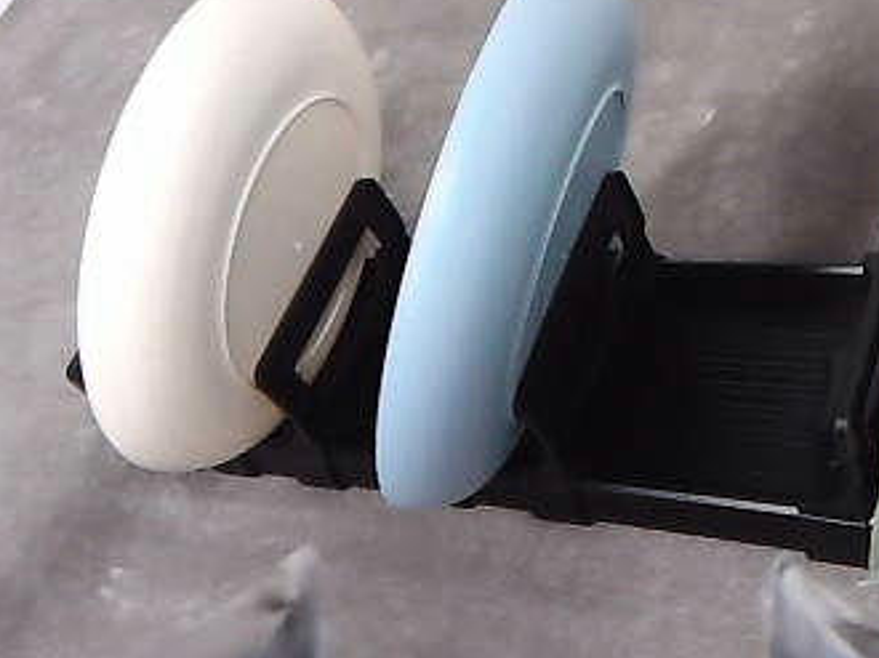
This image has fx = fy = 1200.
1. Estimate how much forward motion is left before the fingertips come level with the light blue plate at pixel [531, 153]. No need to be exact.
Approximately 21 cm.
